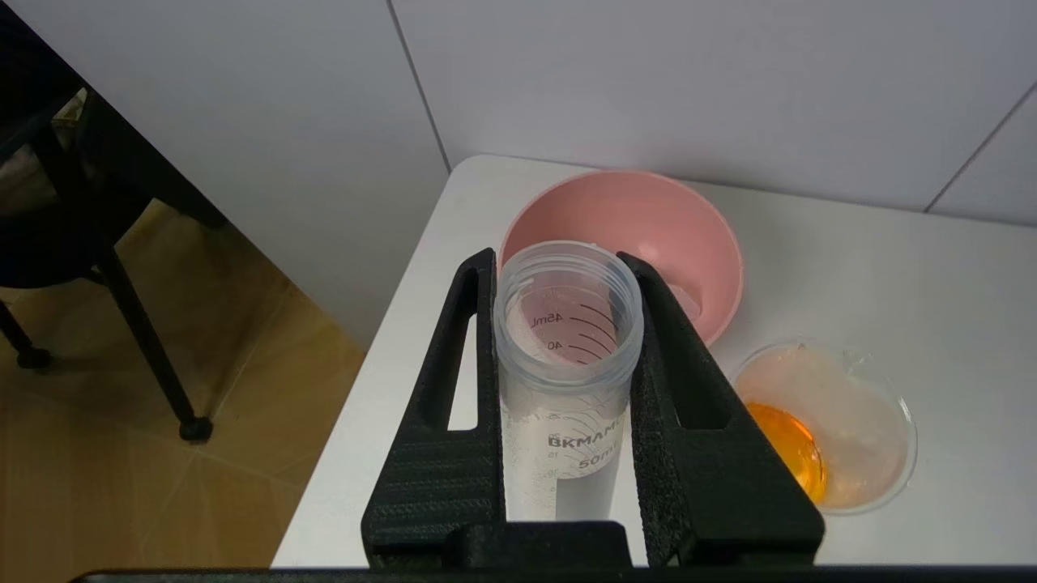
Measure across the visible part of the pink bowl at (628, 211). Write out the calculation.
Physical size ≈ 14.5 cm
Opposite edges: (532, 201), (743, 283)
Apparent size = √((743 − 532)² + (283 − 201)²) = 226 px
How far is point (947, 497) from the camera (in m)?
0.301
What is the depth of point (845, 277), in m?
0.376
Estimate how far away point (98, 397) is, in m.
1.411
